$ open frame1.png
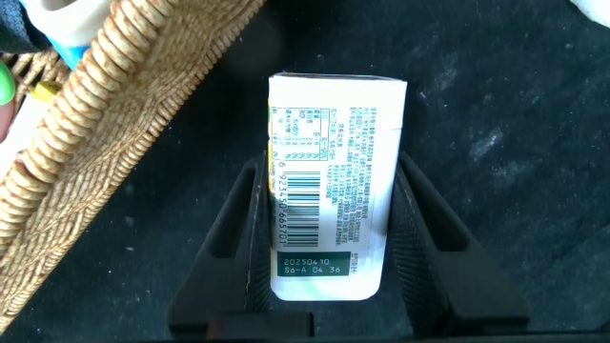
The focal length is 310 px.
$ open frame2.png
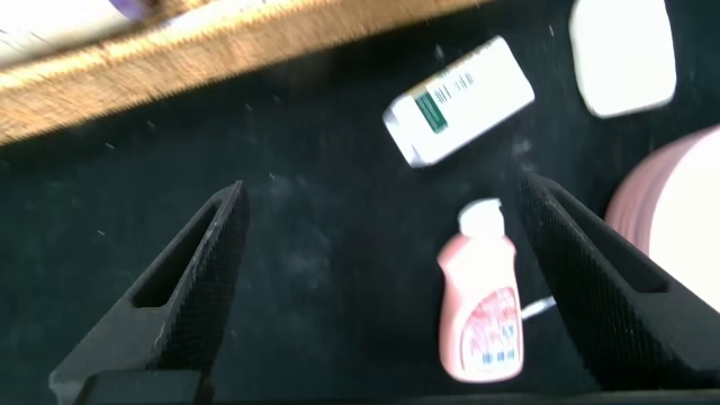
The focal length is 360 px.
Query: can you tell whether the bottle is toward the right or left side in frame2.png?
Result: right
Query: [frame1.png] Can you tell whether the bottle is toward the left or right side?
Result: left
